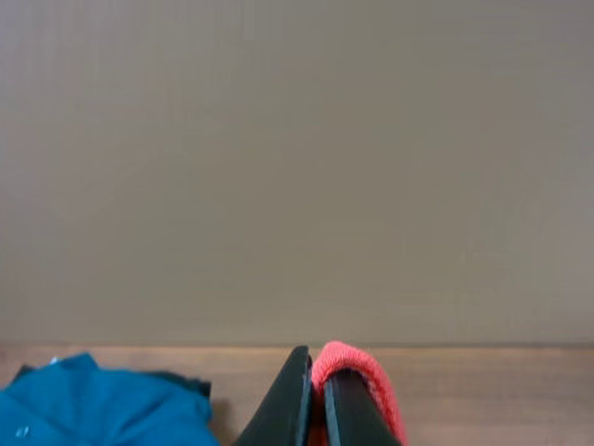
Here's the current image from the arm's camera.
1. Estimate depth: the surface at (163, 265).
Roughly 56.8 cm.
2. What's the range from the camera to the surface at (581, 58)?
Roughly 40.8 cm.
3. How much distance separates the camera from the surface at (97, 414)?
Roughly 43.5 cm.
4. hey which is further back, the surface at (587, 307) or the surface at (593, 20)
The surface at (587, 307).
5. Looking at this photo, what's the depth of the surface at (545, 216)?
Roughly 51.6 cm.
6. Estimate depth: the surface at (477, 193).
Roughly 49.8 cm.
